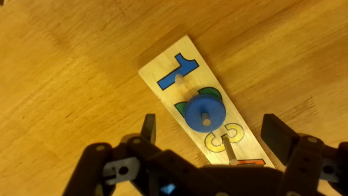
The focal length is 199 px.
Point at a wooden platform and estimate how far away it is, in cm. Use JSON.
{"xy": [200, 77], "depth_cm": 17.7}
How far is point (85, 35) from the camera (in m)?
0.173
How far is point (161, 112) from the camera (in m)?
0.202
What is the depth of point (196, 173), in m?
0.081
